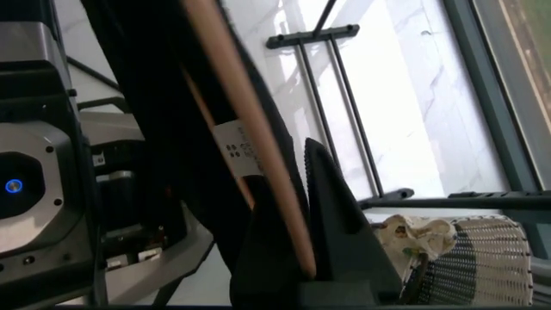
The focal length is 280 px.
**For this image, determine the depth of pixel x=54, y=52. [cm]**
I'd say 36.5 cm.

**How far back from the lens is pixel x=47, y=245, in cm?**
Approximately 32.1 cm.

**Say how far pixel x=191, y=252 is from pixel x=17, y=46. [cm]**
Somewhere around 48.6 cm.

